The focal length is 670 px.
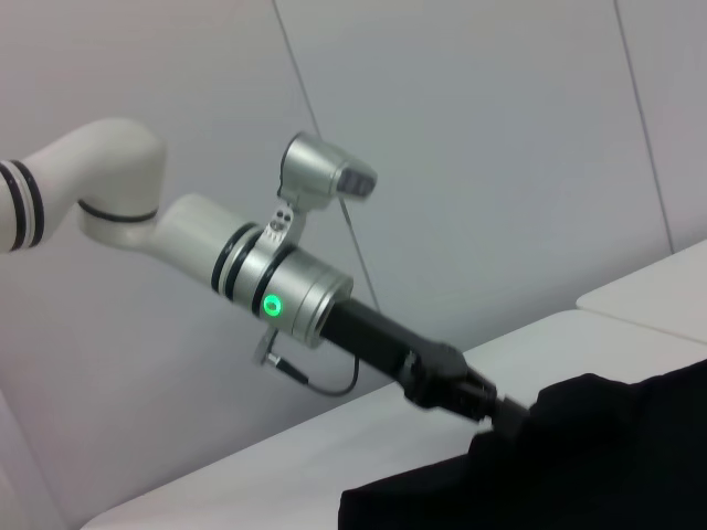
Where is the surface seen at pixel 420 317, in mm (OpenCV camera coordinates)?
(75, 61, 827)

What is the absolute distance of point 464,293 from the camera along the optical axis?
833 mm

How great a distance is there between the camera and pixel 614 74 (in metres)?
0.82

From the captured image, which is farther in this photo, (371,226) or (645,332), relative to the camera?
(371,226)

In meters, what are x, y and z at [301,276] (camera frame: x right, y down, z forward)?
(-0.042, 0.006, 0.480)

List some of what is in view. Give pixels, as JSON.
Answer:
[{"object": "shirt", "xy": [597, 453]}]

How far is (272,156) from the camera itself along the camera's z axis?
2.469ft

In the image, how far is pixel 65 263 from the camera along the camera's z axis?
70.5cm

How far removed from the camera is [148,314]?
732mm

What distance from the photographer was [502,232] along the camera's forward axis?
2.723 ft

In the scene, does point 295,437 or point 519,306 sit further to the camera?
point 519,306

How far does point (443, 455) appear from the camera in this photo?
0.57 meters

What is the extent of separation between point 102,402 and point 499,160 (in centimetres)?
53.3

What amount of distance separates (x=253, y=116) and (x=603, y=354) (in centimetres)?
44.3

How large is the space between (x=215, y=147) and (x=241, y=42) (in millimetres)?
115

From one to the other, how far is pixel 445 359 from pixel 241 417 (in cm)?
37.1

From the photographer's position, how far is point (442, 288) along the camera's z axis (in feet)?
2.71

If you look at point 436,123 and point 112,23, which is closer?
point 112,23
